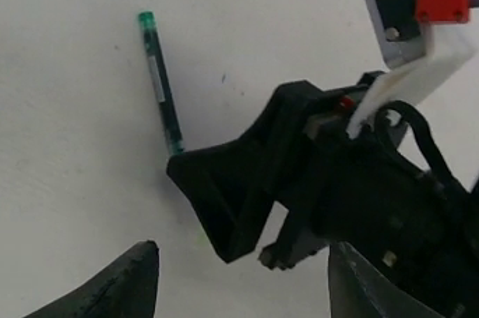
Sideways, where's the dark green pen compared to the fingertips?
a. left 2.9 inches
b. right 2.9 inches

a

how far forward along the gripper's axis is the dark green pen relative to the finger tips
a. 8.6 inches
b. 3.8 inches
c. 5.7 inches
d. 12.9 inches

a

